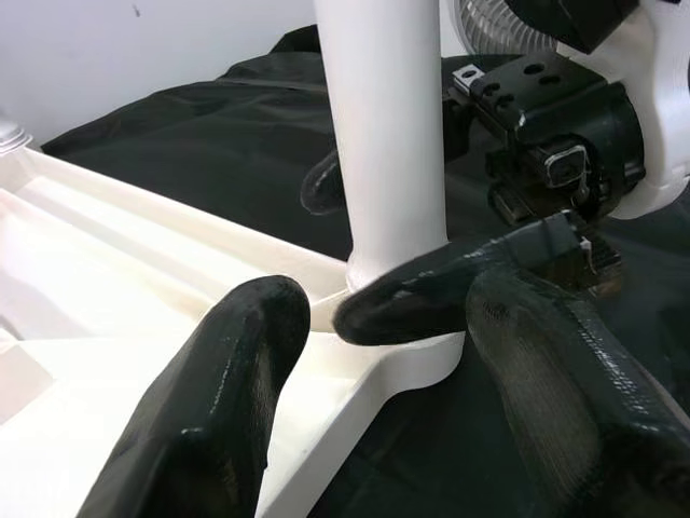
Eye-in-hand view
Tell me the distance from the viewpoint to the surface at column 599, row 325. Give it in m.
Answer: About 0.067 m
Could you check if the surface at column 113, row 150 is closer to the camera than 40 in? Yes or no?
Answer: Yes
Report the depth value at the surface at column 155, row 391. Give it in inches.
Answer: About 2.5 in
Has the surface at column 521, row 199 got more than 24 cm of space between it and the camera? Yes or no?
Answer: No
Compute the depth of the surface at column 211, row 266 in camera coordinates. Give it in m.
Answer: About 0.271 m
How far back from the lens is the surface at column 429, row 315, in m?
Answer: About 0.124 m
